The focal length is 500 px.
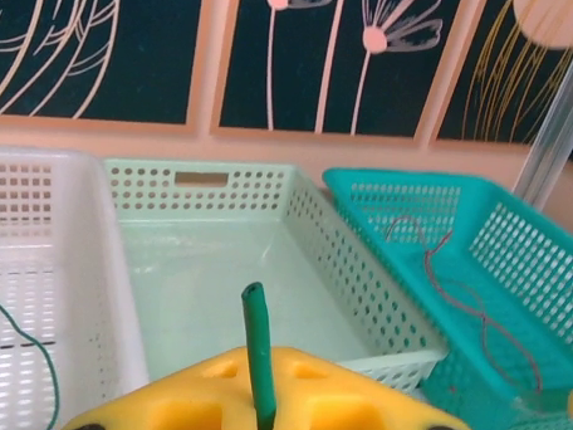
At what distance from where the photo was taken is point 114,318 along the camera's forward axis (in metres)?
0.32

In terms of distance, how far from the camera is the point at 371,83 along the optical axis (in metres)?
0.68

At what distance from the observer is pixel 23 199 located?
49.4 centimetres

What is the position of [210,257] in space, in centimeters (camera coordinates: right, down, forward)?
(-8.7, 4.8, 56.9)

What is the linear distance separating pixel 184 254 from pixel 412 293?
26.1cm

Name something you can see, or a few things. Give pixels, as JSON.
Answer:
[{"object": "green cable", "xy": [256, 326]}]

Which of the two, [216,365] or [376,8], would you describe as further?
[376,8]

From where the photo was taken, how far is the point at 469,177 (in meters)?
0.67

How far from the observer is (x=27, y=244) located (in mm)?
506

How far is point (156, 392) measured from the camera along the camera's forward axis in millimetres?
73

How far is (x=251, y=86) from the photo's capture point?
61.7cm

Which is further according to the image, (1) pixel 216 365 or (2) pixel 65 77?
(2) pixel 65 77

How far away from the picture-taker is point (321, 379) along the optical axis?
8.0cm

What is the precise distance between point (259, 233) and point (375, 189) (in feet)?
0.51

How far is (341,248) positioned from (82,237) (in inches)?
10.31

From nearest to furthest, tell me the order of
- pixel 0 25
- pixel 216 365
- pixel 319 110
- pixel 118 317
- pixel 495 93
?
pixel 216 365, pixel 118 317, pixel 0 25, pixel 319 110, pixel 495 93

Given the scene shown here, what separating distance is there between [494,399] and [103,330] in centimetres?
27.4

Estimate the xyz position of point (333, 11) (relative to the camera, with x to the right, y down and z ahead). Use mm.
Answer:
(58, -251, 606)
